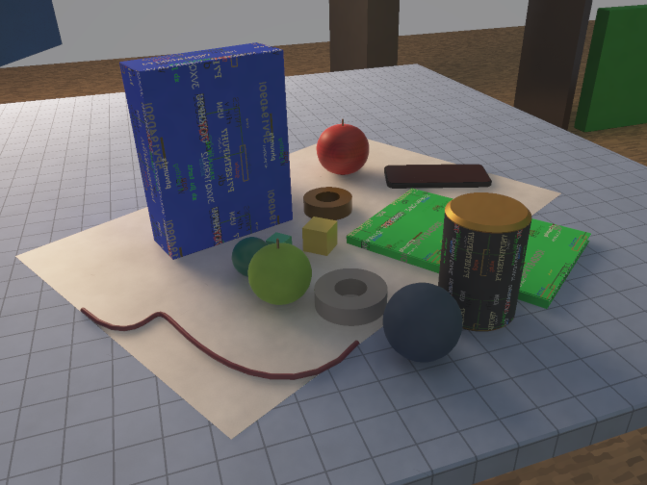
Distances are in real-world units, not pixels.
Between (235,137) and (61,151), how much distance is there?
0.482 meters

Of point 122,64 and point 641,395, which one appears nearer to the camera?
point 641,395

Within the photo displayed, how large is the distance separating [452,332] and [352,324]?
10.8 cm

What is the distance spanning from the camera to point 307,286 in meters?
0.550

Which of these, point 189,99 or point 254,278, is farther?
point 189,99

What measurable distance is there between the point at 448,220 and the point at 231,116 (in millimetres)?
269

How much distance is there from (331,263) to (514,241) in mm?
219

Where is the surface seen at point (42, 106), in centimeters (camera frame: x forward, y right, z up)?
(120.7, -59.2, 28.7)

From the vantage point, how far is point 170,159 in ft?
1.946

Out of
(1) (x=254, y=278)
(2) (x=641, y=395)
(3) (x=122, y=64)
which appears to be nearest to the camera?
(2) (x=641, y=395)

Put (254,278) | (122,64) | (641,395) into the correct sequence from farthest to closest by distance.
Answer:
1. (122,64)
2. (254,278)
3. (641,395)

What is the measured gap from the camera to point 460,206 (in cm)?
49.7

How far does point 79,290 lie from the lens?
59.5cm

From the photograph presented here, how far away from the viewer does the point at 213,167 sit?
2.054ft

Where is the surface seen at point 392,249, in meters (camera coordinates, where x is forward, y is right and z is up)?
(0.631, 0.077, -0.008)

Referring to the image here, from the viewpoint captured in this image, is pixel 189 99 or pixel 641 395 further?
pixel 189 99

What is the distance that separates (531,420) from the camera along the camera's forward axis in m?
0.426

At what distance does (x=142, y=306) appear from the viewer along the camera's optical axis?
0.566 meters

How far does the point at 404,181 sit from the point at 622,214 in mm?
283

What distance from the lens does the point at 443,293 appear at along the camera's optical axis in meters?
0.463

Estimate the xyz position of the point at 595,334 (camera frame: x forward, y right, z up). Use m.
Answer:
(0.511, 0.247, -0.083)

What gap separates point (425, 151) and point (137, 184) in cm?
45.2

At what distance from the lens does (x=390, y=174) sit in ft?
2.698
